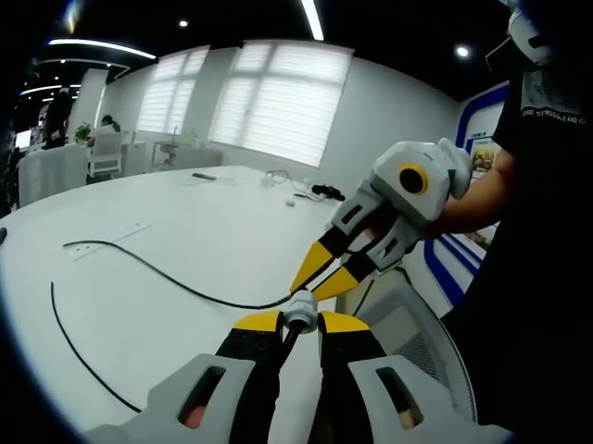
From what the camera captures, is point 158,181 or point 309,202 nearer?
point 158,181

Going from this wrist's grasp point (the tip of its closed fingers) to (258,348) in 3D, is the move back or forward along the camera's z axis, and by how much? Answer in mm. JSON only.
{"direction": "back", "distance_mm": 48}

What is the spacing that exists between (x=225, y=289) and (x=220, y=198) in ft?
2.06

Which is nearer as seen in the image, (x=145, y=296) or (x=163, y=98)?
(x=145, y=296)

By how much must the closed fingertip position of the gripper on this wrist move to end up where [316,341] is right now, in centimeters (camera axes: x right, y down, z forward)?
(2.8, 16.3, 20.6)

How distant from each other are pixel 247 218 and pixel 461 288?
171.5cm

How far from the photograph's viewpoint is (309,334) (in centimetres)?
33.5

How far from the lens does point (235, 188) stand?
114.4cm

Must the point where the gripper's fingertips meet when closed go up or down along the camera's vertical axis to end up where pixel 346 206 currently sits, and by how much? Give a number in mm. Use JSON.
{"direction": "up", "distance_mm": 76}

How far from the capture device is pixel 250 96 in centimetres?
230.5

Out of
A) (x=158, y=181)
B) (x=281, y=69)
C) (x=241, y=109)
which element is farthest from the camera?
(x=241, y=109)

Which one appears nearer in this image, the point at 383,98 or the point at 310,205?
the point at 310,205

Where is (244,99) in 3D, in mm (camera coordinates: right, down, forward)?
(-802, -1809, 2336)

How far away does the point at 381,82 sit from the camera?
1845mm

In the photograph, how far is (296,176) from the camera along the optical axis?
247.2cm

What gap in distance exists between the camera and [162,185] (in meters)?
0.83

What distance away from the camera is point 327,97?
6.922 ft

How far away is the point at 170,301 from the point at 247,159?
2544 millimetres

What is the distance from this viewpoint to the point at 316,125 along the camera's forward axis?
7.410 ft

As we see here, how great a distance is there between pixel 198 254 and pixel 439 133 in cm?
274.6

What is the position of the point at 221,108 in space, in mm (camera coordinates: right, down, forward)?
(-1183, -1766, 2441)

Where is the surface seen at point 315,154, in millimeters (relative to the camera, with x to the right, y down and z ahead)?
(201, -885, 2380)

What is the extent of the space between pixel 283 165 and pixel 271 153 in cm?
23.9

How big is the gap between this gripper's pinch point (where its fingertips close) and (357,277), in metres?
0.07

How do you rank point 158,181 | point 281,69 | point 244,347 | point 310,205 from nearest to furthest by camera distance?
1. point 244,347
2. point 158,181
3. point 310,205
4. point 281,69

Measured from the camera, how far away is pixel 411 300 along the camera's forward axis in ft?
0.87

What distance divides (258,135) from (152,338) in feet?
8.76
